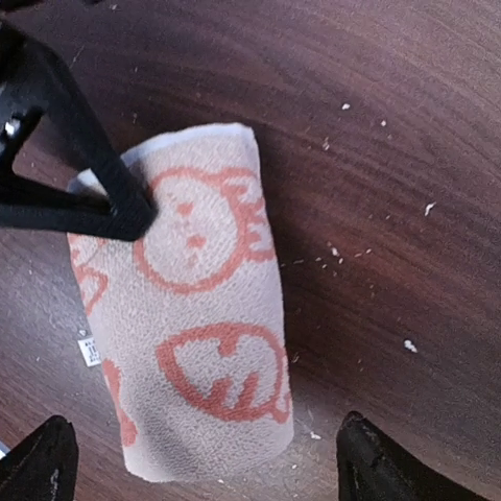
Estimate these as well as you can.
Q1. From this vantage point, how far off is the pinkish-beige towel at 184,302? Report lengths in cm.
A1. around 12.2 centimetres

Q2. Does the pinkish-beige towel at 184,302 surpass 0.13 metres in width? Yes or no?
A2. no

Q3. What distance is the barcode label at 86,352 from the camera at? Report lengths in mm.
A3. around 176 millimetres

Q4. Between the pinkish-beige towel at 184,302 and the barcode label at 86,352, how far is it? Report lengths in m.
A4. around 0.085 metres

